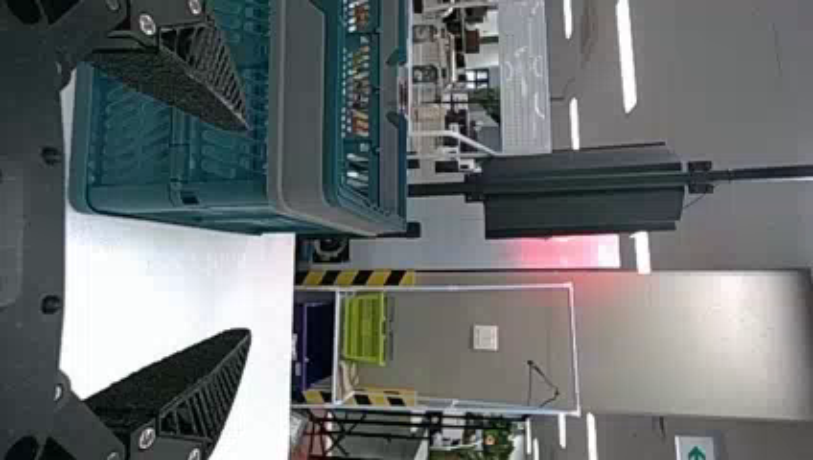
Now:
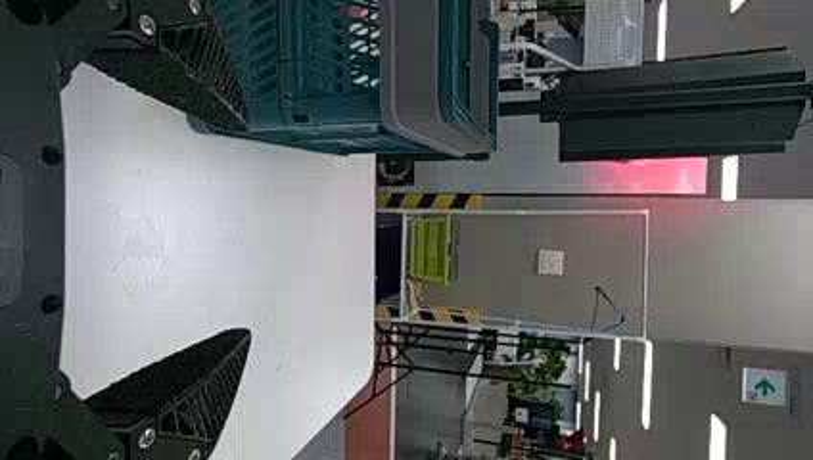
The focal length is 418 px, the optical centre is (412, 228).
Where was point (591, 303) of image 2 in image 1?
[526, 379]
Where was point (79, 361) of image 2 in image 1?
out of view
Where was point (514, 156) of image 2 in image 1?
[446, 233]
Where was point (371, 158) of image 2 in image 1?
[288, 237]
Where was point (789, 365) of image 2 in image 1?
[713, 430]
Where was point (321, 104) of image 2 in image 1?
[211, 187]
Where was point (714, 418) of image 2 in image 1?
out of view
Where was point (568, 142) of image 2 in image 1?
[493, 221]
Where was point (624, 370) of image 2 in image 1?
[570, 447]
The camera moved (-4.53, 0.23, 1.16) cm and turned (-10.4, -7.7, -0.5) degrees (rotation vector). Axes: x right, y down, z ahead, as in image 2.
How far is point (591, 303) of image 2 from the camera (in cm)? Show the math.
Match in image 1: (526, 379)
Lens distortion: small
Corrected for the turn = (526, 379) rotated by (10.4, 7.7, 0.5) degrees = (581, 304)
Disparity in x = 581 − 591 = -10 px
Pixels from centre = 581 − 412 = 169 px
Depth = (focal length × move right − pixels from centre × move ahead) / disparity = (418 × (-4.53) − 169 × 1.16) / (-10) = (-1893.54 − 196.04) / (-10) = -2089.58 / (-10) = 209.0 cm
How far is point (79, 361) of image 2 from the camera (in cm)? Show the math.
Match in image 1: out of view, so can't triangulate
Estimated depth ≈ 28.4 cm
